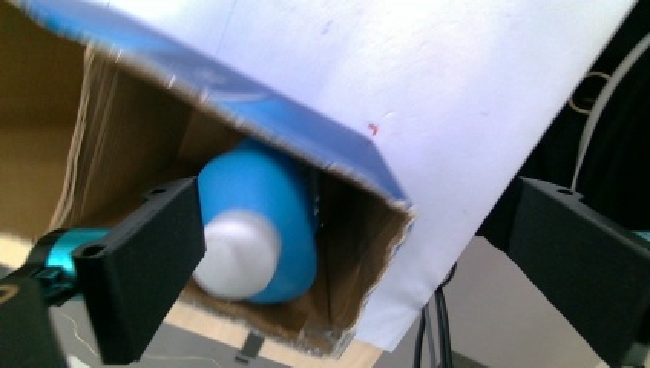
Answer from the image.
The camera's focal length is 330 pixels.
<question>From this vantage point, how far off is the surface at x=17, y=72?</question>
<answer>~0.223m.</answer>
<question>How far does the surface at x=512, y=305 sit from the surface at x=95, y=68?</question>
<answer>~1.279m.</answer>
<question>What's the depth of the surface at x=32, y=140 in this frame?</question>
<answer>~0.223m.</answer>
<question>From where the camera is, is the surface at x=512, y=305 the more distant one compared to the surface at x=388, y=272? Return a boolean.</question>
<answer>True</answer>
